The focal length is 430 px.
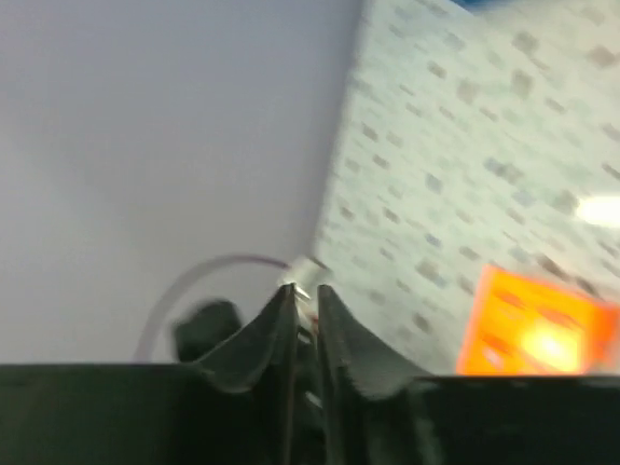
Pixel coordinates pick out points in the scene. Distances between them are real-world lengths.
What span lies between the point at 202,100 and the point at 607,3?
0.53 meters

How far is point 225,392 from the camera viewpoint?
0.04 metres

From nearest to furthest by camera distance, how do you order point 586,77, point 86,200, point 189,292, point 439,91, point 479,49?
1. point 586,77
2. point 479,49
3. point 439,91
4. point 86,200
5. point 189,292

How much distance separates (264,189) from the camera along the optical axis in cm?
75.7

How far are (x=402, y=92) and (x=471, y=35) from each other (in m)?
0.12

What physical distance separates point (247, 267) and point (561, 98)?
0.54 metres

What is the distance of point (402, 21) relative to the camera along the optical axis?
64.7cm

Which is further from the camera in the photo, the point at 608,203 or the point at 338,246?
the point at 338,246

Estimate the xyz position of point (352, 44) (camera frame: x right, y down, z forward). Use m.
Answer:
(0.075, -0.336, 0.766)

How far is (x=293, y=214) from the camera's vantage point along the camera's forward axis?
2.595ft

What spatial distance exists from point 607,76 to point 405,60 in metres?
0.30

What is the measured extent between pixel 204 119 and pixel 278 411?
2.166 ft

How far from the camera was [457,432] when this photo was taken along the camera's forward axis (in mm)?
30

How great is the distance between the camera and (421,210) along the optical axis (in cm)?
55.1

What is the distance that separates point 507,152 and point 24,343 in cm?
70.5

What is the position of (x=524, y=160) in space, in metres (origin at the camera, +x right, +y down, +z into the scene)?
(0.219, -0.074, 0.433)

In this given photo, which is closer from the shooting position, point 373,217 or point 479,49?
point 479,49

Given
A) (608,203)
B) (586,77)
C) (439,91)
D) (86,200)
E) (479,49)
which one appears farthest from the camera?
(86,200)

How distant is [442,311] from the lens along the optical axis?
49.4 cm

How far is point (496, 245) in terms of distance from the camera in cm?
44.6

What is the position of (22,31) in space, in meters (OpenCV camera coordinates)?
(-0.380, -0.265, 0.560)

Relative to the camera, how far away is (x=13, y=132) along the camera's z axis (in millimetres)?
574

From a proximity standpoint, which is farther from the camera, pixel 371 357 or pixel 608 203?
pixel 608 203
